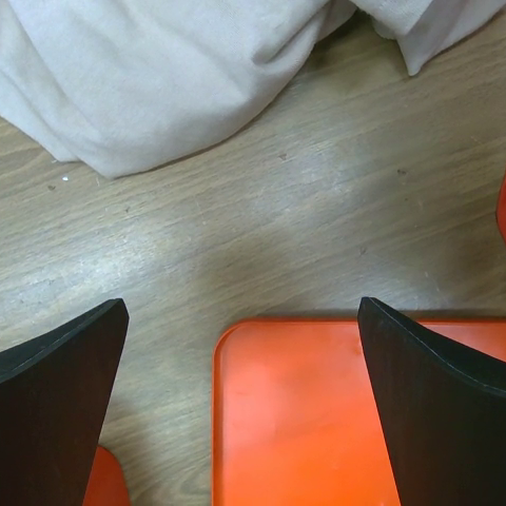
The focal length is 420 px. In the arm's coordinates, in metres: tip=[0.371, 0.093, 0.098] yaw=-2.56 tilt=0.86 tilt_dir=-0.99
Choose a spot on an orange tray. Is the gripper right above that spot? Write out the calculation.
Orange tray: at (297, 434)
Spot straight below the gripper: (247, 289)
Error right in the image: about 0.027 m
Error up in the image: about -0.084 m
Image right, in the arm's axes = (cos(yaw), sin(yaw)) = (cos(-2.56), sin(-2.56)) = (-0.836, -0.549)
Image up, in the arm's axes = (-sin(yaw), cos(yaw)) = (0.549, -0.836)
Move = error right * image right + error up * image up = 0.027 * (-0.836, -0.549) + (-0.084) * (0.549, -0.836) = (-0.069, 0.055) m
Target = tip + move = (0.371, 0.093) + (-0.069, 0.055) = (0.302, 0.148) m
Distance to move = sqrt((-0.069)^2 + 0.055^2) = 0.088 m
Lined up (within 0.02 m)? 0.088 >= 0.02, so no
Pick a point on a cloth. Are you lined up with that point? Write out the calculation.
Cloth: at (125, 86)
Spot straight below the gripper: (247, 289)
Error right in the image: about -0.054 m
Error up in the image: about 0.098 m
Image right, in the arm's axes = (cos(yaw), sin(yaw)) = (cos(-2.56), sin(-2.56)) = (-0.836, -0.549)
Image up, in the arm's axes = (-sin(yaw), cos(yaw)) = (0.549, -0.836)
Move = error right * image right + error up * image up = -0.054 * (-0.836, -0.549) + 0.098 * (0.549, -0.836) = (0.099, -0.052) m
Target = tip + move = (0.371, 0.093) + (0.099, -0.052) = (0.470, 0.041) m
Distance to move = sqrt(0.099^2 + (-0.052)^2) = 0.112 m
Lined up (within 0.02 m)? 0.112 >= 0.02, so no
